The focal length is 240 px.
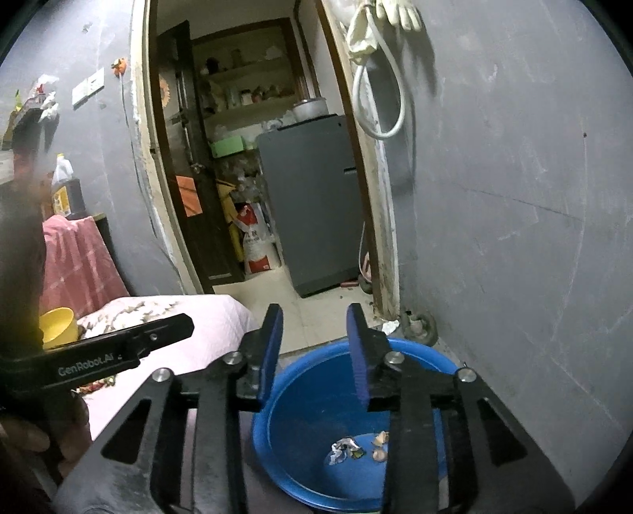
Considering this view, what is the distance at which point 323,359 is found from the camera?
35.3 cm

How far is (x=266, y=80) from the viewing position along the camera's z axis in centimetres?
163.3

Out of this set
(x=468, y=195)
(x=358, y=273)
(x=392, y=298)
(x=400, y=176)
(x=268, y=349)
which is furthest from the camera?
(x=358, y=273)

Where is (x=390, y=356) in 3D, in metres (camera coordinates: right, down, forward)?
(0.028, 0.037, 0.077)

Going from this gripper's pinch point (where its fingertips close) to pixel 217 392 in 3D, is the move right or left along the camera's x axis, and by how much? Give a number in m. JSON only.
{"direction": "left", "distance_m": 0.030}

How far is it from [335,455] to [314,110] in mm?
1367

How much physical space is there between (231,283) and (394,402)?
1704 mm

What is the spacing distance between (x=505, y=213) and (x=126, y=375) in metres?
0.733

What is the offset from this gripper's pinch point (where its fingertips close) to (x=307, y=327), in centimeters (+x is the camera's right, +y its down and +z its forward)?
(-1.7, 31.0, 93.6)

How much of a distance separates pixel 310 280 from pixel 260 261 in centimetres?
56.0

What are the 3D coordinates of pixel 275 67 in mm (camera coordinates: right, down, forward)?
(-300, -1535, 1592)

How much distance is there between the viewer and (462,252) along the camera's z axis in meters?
0.592

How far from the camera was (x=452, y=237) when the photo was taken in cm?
62.7

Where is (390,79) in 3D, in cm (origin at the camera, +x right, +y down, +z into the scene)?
(25.5, -55.5, 60.9)

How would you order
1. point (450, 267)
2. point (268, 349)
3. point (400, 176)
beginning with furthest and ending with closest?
point (400, 176) → point (450, 267) → point (268, 349)

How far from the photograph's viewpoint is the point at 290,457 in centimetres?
26.0

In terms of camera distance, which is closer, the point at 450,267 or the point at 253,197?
the point at 450,267

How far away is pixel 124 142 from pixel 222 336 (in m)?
0.729

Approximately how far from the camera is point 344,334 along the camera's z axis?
964 millimetres

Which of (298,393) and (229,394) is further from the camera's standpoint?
(298,393)

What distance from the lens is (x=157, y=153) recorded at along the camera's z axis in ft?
2.085

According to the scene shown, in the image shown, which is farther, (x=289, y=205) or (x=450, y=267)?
(x=289, y=205)

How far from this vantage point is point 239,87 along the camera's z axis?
1624mm

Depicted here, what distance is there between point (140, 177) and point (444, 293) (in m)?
1.071

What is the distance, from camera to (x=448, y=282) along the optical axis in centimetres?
68.5

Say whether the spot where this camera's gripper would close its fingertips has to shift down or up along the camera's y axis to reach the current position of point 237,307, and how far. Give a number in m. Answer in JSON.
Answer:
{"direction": "down", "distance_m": 0.057}

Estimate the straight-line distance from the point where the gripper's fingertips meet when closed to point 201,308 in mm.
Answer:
293
